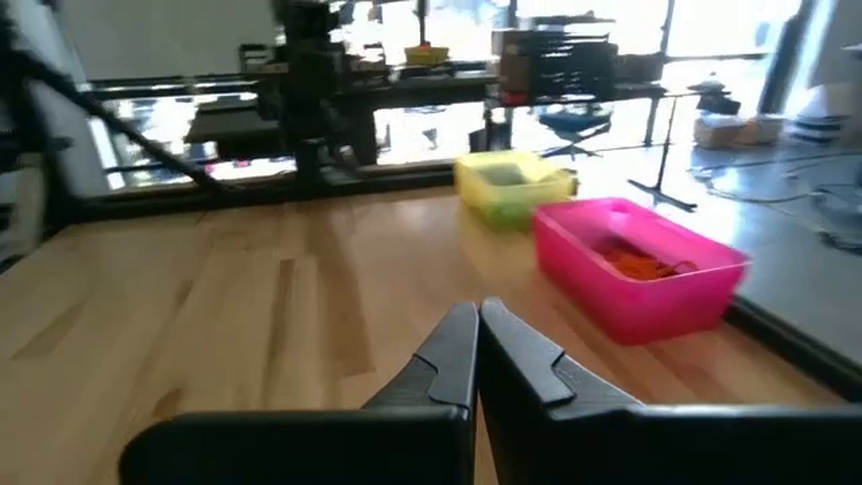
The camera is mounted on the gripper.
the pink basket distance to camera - 35 cm
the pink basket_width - 19 cm
